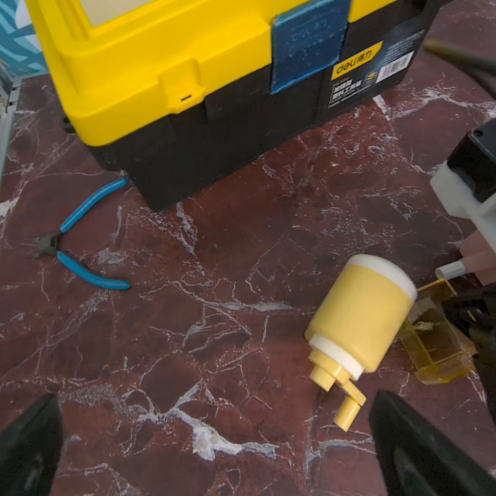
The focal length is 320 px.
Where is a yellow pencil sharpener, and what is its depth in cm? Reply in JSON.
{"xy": [360, 316], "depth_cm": 19.9}
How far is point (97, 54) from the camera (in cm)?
18.5
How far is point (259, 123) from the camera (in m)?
0.30
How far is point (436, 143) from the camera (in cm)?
34.0
